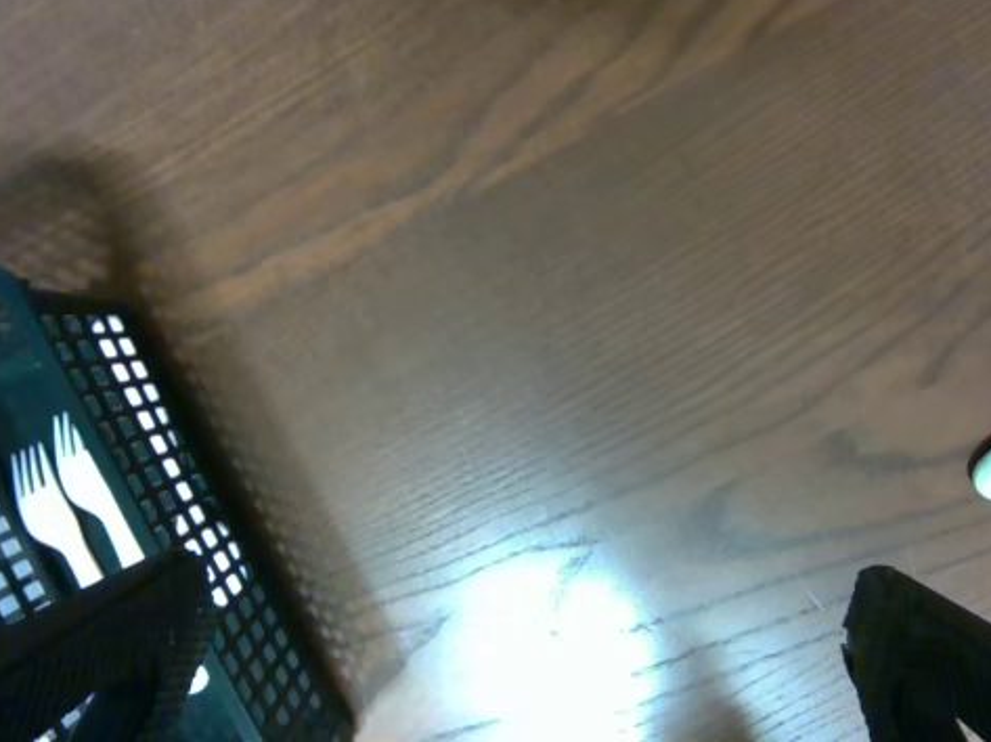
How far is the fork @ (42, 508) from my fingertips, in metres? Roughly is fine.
About 0.35 m from the fork @ (42, 508).

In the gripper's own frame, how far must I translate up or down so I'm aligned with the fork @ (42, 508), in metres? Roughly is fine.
You'd move 0.14 m down.

